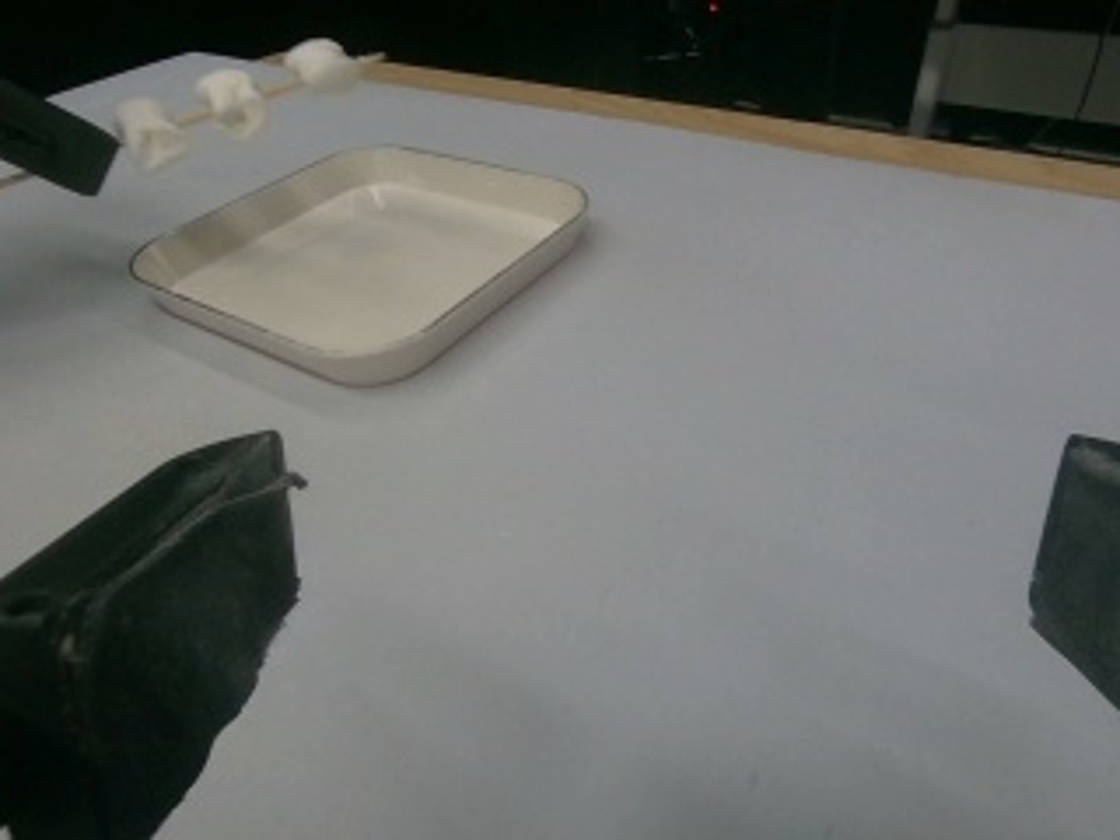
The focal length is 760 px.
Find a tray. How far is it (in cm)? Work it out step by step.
Location: (358, 260)
Edges: (222, 334), (552, 179)
Size in pixels = sqrt((552 - 222)^2 + (334 - 179)^2) = 365 px
Physical size: about 15.5 cm
Distance from the camera = focal length * physical size / size in pixels = 760 * 15.5 / 365 = 32.3 cm
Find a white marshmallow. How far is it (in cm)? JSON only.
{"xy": [330, 71], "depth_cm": 28.9}
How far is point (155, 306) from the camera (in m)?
0.311
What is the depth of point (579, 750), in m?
0.160
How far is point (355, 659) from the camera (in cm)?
17.9
